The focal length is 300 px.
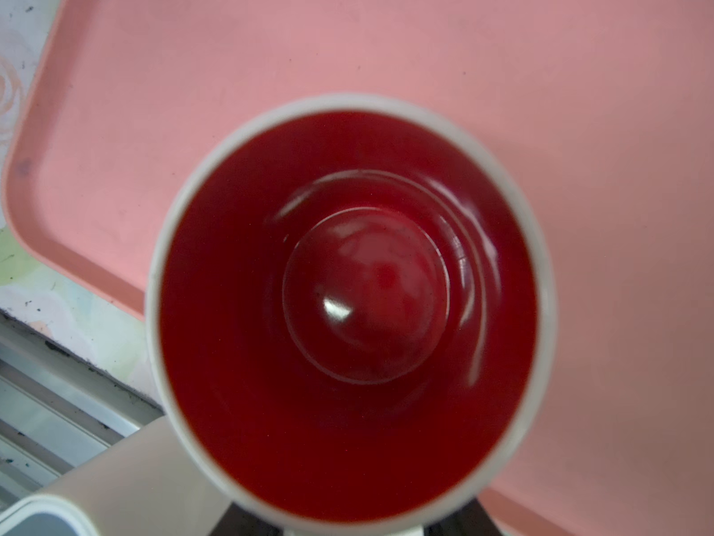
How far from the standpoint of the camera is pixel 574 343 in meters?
0.129

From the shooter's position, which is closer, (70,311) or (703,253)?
(703,253)

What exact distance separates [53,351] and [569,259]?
269mm

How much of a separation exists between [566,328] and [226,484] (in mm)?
138

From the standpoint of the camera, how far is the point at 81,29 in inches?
6.12

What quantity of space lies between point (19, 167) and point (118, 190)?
0.163ft

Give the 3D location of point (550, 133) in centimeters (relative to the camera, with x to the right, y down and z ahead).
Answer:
(8.3, -5.4, 13.3)

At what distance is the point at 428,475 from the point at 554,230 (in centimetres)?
11.2

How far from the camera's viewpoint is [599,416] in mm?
128

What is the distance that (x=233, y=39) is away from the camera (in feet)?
0.488

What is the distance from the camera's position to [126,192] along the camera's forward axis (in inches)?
6.06

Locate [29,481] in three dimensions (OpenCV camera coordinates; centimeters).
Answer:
(-18.5, 11.2, 16.0)

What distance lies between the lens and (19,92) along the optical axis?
0.543 feet

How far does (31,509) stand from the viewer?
0.300 feet

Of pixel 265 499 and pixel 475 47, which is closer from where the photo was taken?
pixel 265 499

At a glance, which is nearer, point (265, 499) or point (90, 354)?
point (265, 499)

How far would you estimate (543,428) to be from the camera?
130mm
